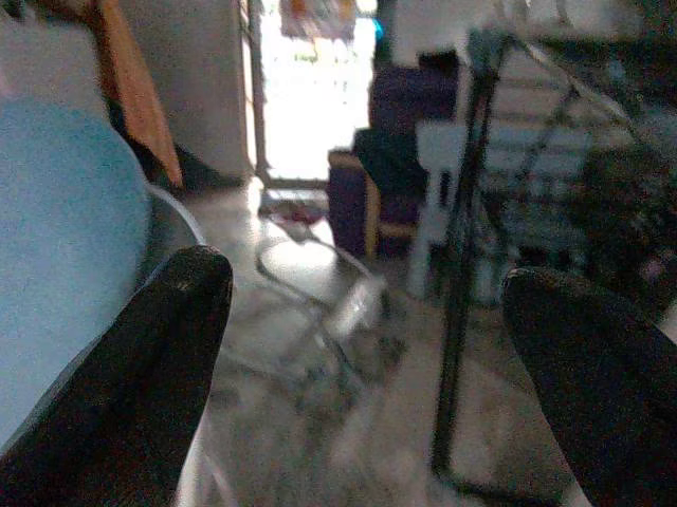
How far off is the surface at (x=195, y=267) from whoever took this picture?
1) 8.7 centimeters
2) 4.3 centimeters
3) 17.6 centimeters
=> 1
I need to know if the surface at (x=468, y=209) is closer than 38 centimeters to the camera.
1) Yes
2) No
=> 2
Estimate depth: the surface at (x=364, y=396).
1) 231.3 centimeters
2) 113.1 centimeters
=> 2
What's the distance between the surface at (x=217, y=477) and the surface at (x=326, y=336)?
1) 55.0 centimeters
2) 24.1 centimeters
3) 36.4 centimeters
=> 1
